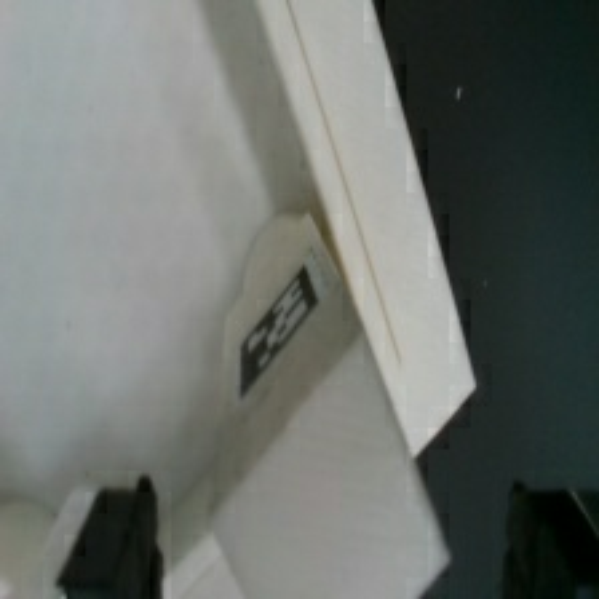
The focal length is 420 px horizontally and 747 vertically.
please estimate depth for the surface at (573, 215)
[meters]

0.172

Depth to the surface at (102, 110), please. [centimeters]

13.8

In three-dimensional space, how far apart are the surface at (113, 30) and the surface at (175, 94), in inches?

0.8

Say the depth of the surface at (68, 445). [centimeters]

15.2

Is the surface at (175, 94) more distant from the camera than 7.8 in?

no

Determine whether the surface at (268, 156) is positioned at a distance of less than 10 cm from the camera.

no

